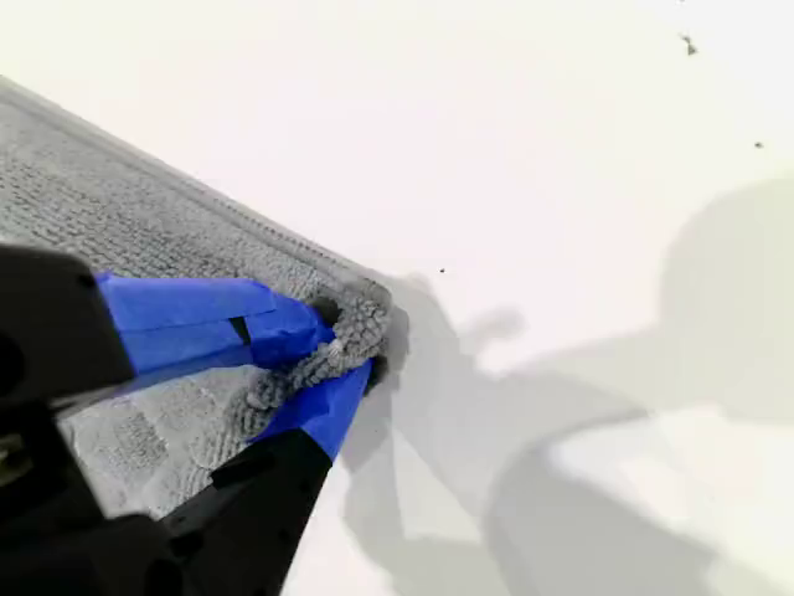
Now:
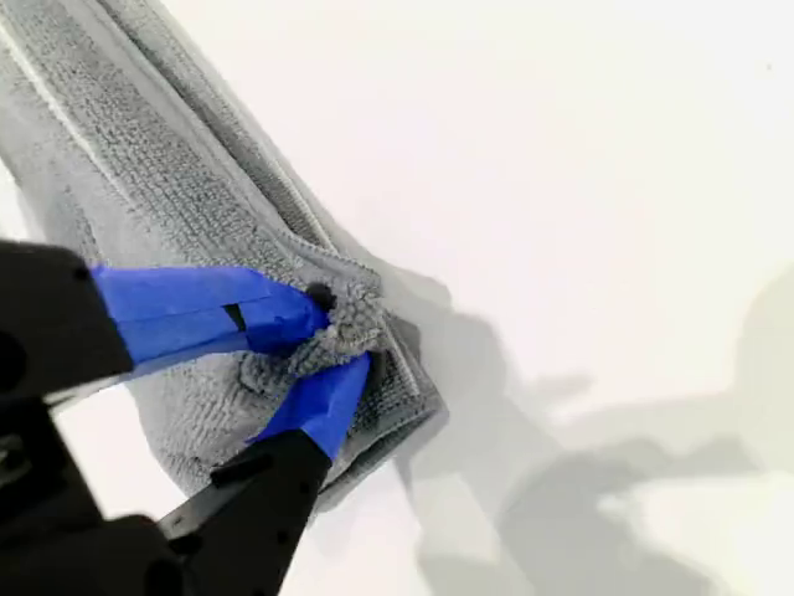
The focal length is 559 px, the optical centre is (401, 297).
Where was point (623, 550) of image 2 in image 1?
out of view
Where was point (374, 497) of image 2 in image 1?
out of view
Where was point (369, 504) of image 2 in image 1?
out of view
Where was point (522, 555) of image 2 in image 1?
out of view
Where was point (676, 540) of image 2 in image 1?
out of view
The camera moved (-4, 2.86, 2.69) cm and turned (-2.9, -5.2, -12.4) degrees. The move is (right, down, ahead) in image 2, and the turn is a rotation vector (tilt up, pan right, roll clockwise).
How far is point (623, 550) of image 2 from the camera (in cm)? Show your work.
Same point in image 1: out of view, so can't triangulate
Depth ≈ 14.1 cm
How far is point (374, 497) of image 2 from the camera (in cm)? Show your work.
Same point in image 1: out of view, so can't triangulate
Depth ≈ 17.9 cm
